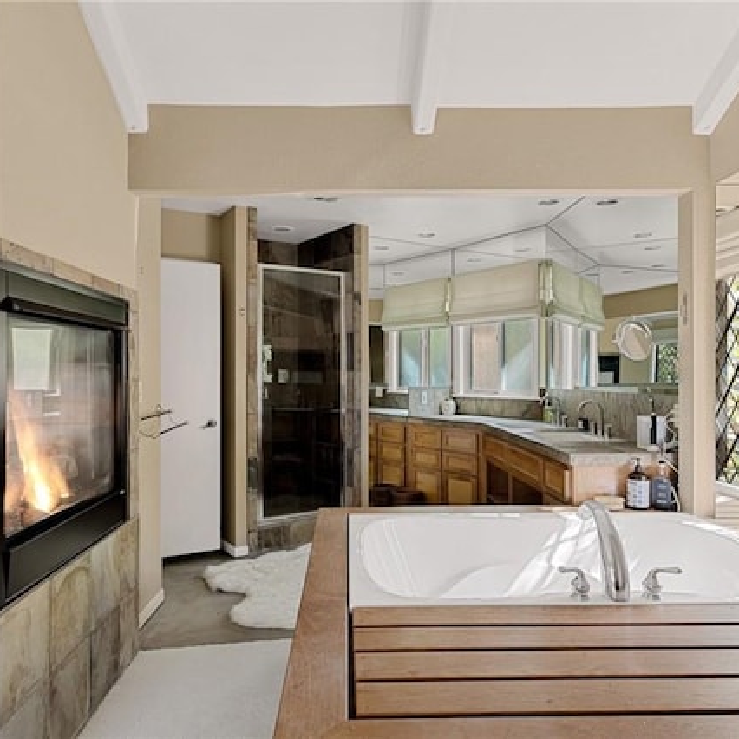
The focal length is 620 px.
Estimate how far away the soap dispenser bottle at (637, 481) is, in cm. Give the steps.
Opposite edges: (637, 458), (637, 510)
Real size ≈ 23.4 cm
Apparent size = 510 - 458 = 52 px
Depth = focal length · real size / apparent size = 620 · 23.4 / 52 = 279.0 cm
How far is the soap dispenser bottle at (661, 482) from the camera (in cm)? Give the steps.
Opposite edges: (662, 459), (663, 510)
Real size ≈ 23.0 cm
Apparent size = √((663 - 662)² + (510 - 459)²) = 51 px
Depth = focal length · real size / apparent size = 620 · 23.0 / 51 = 279.6 cm
